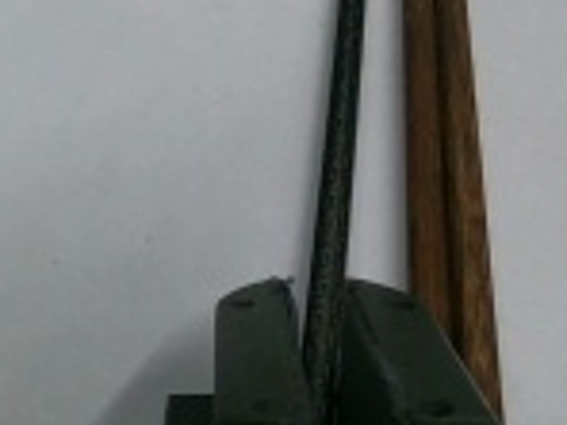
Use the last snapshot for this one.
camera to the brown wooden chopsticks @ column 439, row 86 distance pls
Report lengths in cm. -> 14.6 centimetres
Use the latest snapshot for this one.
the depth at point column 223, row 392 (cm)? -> 7.8 centimetres
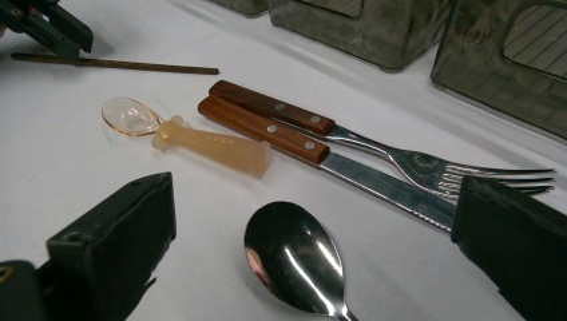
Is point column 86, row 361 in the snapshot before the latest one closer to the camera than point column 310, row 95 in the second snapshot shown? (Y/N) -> Y
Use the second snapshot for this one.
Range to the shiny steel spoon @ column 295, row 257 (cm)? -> 11.8 centimetres
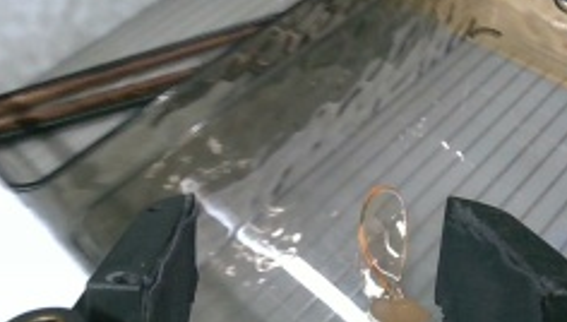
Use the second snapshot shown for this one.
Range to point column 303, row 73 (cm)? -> 22.6 centimetres
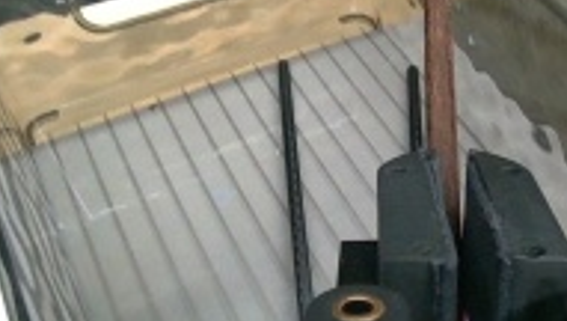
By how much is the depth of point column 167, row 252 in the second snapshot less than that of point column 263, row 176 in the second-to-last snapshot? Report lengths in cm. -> 11.1 centimetres
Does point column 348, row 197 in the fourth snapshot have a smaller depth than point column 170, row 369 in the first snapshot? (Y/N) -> N
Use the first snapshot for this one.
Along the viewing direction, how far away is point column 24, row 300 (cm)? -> 11.7 centimetres
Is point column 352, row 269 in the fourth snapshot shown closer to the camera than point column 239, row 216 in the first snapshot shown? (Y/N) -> Y
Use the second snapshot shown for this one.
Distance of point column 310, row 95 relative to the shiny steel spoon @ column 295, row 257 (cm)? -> 12.3 centimetres
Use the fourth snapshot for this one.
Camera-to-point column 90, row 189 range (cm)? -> 24.0 centimetres
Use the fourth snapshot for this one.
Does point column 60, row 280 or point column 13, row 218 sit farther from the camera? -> point column 60, row 280
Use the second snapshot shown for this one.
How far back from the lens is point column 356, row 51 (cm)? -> 22.3 centimetres
